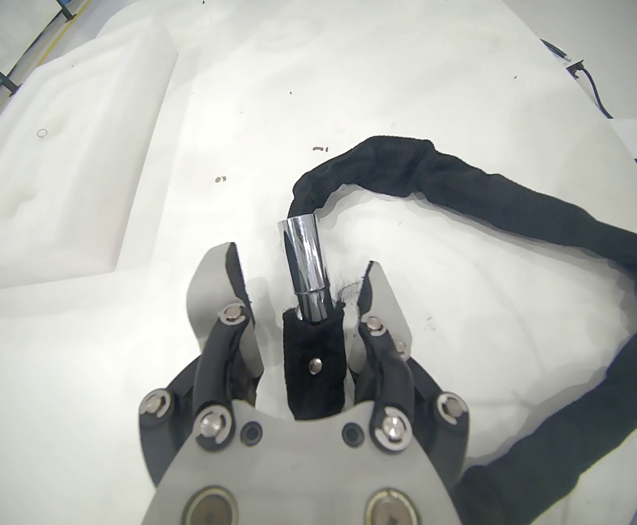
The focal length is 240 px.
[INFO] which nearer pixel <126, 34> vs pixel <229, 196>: Pixel <229, 196>.
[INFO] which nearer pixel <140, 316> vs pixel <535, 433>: Pixel <535, 433>.
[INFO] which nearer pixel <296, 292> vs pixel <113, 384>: Pixel <296, 292>.
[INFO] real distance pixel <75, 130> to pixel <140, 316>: 20.4 centimetres.
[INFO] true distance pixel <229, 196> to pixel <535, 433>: 21.6 centimetres.
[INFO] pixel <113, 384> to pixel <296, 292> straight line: 13.2 centimetres.
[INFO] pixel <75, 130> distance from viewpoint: 20.8 centimetres.
